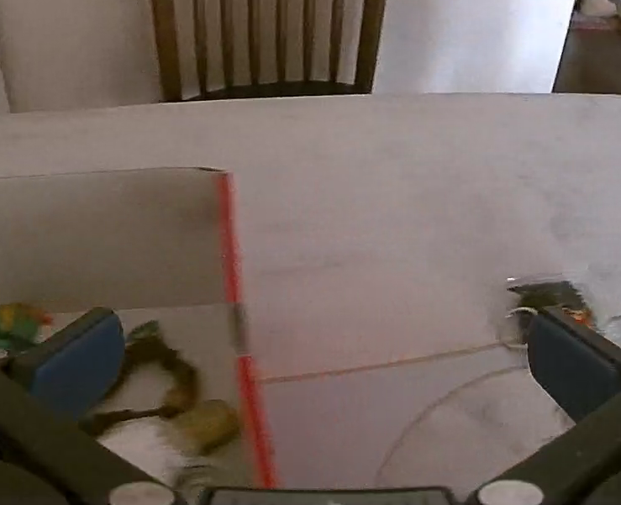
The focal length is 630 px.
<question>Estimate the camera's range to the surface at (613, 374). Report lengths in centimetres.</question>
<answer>~9.5 centimetres</answer>
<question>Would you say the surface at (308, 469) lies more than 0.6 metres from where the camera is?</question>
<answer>no</answer>
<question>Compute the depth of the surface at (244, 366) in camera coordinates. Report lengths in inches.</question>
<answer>~10.0 inches</answer>
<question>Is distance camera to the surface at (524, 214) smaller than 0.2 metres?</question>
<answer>no</answer>
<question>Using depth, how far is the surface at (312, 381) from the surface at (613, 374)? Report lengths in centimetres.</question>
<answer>~28.8 centimetres</answer>
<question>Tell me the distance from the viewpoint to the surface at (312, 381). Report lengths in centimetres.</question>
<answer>~37.2 centimetres</answer>
